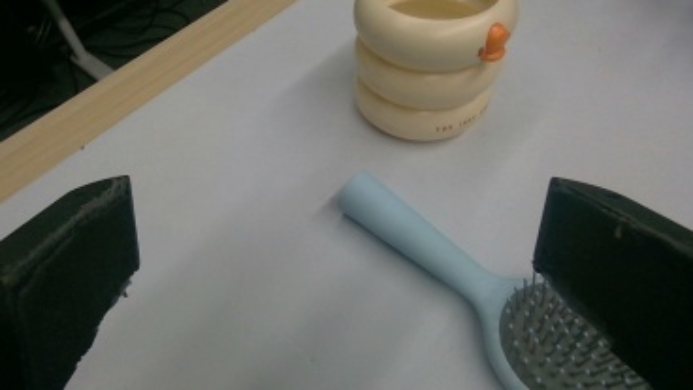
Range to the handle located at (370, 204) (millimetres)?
252 millimetres from the camera.

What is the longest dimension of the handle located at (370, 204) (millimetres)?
100 millimetres or so.

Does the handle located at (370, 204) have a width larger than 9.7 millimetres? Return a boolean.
true

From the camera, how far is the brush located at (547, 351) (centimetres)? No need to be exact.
That's 20 centimetres.

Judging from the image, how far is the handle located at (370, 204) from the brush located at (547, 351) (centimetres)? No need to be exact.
Approximately 12 centimetres.

